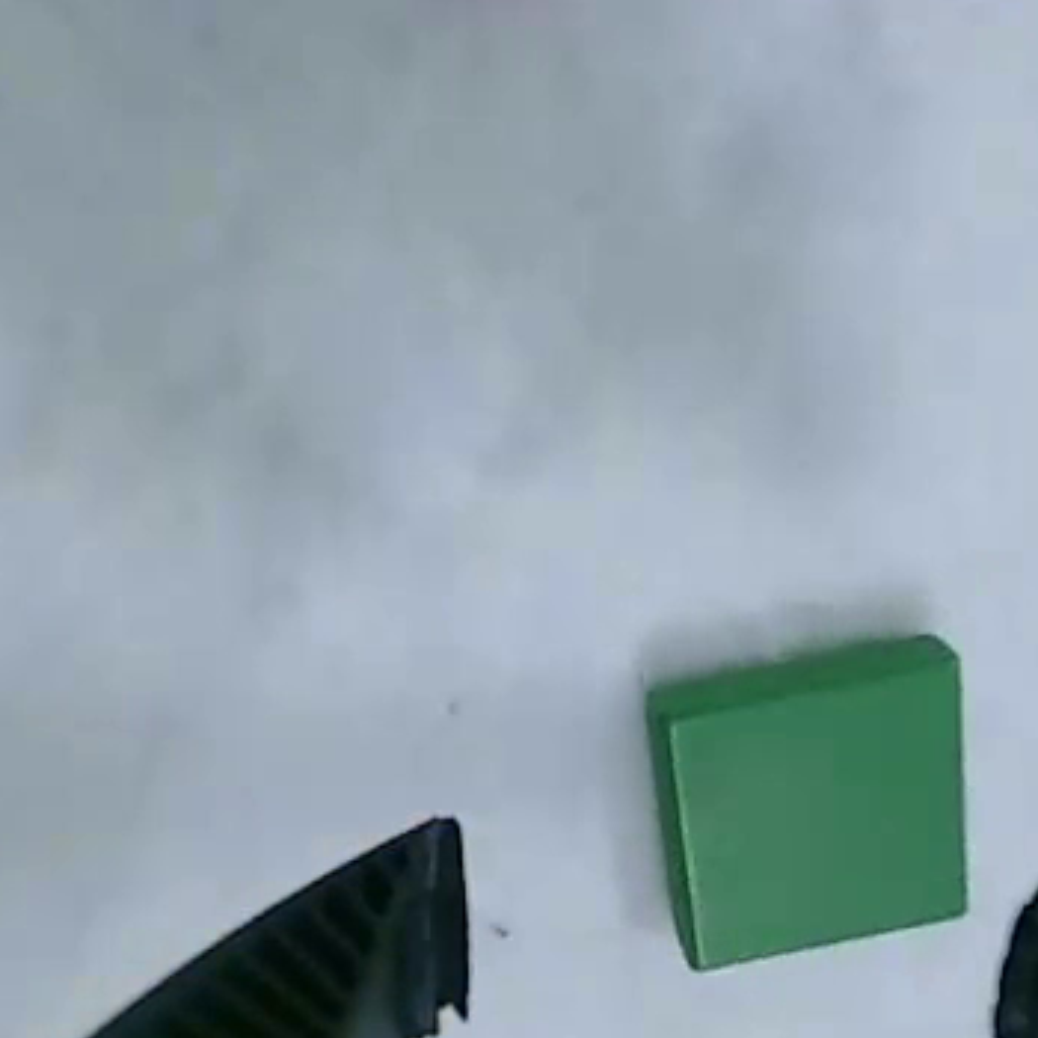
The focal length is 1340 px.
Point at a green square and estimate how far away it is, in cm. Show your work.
Pixel: (814, 799)
Edges: (660, 829), (962, 766)
Size in pixels = √((962 - 660)² + (829 - 766)²) = 309 px
Real size ≈ 4.0 cm
Distance = focal length × real size / size in pixels = 1340 × 4.0 / 309 = 17.3 cm
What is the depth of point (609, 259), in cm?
14.8
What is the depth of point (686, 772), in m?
0.169
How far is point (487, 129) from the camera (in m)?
0.141
